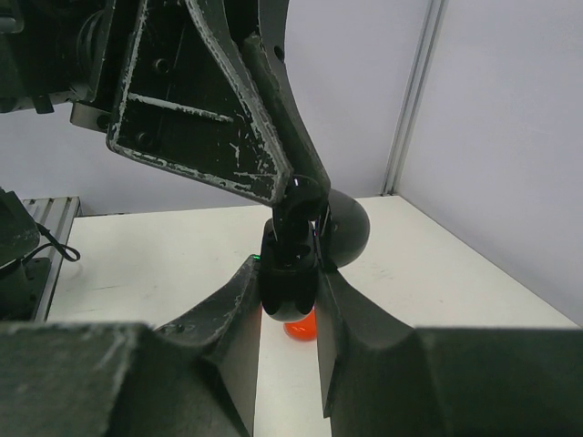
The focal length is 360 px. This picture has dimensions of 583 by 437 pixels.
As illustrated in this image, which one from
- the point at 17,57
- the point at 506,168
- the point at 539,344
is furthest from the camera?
the point at 506,168

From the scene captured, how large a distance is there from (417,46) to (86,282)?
2.609 feet

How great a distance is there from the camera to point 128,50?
0.137 metres

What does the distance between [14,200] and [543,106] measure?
0.745 metres

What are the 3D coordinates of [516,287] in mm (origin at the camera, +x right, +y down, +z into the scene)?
(376, 112, 591)

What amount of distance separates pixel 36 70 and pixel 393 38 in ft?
2.372

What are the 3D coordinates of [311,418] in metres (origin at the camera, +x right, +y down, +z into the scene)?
(0.018, 0.196, 0.349)

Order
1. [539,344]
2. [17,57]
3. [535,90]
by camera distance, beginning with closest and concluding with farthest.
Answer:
1. [539,344]
2. [17,57]
3. [535,90]

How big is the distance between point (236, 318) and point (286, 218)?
0.048 m

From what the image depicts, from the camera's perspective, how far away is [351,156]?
0.871m

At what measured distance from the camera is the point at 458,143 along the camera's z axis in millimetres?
730

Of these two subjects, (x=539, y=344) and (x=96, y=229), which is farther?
(x=96, y=229)

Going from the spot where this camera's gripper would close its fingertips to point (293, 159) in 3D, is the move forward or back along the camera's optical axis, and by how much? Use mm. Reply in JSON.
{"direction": "back", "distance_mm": 24}

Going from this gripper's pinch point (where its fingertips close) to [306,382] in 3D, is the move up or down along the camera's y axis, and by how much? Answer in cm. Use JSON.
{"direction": "down", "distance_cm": 15.8}

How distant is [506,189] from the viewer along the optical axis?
0.639 metres

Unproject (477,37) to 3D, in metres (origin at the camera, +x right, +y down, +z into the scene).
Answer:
(0.352, -0.349, 0.667)

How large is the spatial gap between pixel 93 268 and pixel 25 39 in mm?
377

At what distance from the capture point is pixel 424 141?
0.822 meters

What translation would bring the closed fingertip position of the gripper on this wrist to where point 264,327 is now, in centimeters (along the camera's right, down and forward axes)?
(-3.4, 11.7, 29.9)

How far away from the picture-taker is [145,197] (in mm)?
740

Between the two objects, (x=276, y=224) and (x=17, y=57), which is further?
(x=17, y=57)

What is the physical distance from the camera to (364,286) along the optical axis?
0.546 m

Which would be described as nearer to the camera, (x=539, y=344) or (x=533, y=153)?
(x=539, y=344)

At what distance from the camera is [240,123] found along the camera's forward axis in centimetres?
12.0

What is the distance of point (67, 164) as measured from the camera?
2.153 ft

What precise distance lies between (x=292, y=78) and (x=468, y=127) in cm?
36.7

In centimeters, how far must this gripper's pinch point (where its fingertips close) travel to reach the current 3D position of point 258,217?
55.3
